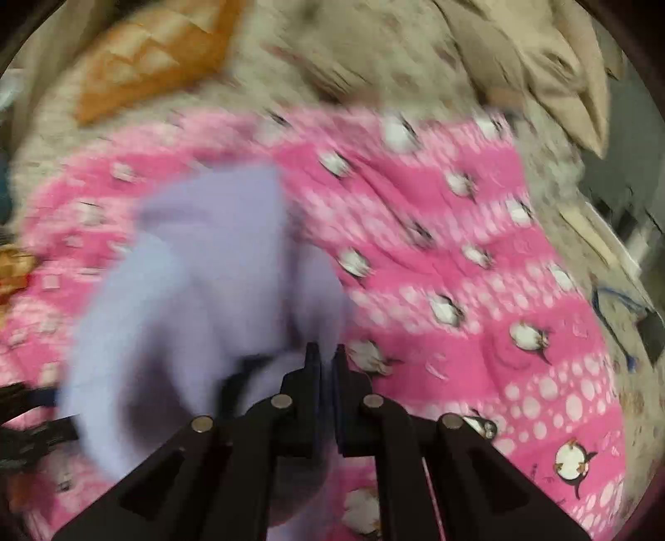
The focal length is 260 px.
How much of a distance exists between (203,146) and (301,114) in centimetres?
14.2

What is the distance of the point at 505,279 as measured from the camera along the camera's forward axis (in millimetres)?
249

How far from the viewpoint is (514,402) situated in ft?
0.527

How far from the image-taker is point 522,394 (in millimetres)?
161

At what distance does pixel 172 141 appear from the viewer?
295 mm

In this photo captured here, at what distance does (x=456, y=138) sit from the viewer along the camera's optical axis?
27.6cm

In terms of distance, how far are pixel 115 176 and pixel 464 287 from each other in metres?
0.572

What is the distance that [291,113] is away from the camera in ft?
0.983

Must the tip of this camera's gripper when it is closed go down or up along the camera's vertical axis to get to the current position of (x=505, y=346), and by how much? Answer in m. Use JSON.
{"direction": "down", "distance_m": 0.026}

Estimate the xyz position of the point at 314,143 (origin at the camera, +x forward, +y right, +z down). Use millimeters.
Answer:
(309, -10, -190)

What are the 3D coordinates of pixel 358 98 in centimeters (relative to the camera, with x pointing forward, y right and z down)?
(27.7, 5.0, -25.1)

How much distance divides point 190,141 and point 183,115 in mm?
85

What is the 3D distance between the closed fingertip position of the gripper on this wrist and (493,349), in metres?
0.197

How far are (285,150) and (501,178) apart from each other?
0.309m

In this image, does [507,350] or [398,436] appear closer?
[398,436]

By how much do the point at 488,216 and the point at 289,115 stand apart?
0.310 m

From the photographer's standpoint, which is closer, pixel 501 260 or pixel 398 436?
pixel 398 436

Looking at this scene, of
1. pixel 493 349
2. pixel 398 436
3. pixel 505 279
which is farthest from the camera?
pixel 505 279

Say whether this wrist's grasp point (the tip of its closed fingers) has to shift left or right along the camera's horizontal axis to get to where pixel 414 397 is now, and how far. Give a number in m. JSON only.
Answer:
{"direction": "right", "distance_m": 0.076}

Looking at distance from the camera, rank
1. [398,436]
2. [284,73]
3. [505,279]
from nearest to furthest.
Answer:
[398,436], [505,279], [284,73]

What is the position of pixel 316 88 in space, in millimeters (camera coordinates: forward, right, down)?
(300, -8, -292)

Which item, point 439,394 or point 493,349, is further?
point 493,349

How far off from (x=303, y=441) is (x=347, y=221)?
0.909 ft

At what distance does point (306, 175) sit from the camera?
310 mm

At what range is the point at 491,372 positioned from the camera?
0.647ft

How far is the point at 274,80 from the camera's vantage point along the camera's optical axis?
292mm

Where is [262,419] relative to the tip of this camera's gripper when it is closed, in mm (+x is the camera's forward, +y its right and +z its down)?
(-57, -20, 7)
